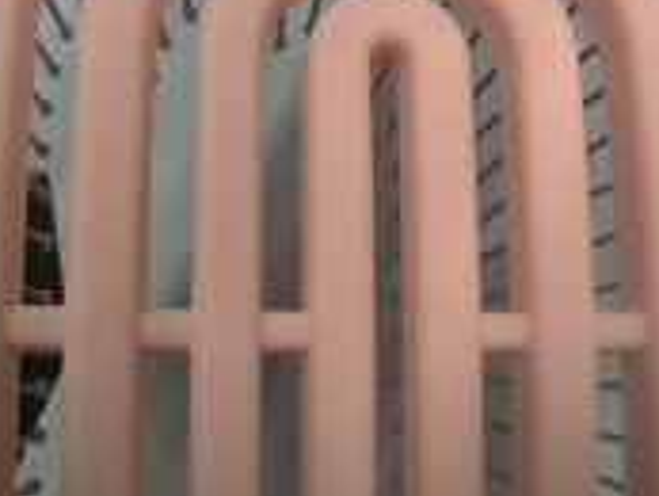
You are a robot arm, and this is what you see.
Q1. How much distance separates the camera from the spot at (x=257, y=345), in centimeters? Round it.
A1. roughly 7 centimeters

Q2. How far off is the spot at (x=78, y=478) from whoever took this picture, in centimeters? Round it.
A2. roughly 6 centimeters

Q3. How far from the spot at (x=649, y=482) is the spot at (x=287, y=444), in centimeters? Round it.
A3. roughly 6 centimeters

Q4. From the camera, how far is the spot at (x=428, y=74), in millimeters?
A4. roughly 71 millimeters

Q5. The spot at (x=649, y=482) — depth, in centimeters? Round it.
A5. roughly 7 centimeters

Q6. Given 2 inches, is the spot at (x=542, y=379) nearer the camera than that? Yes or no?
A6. no

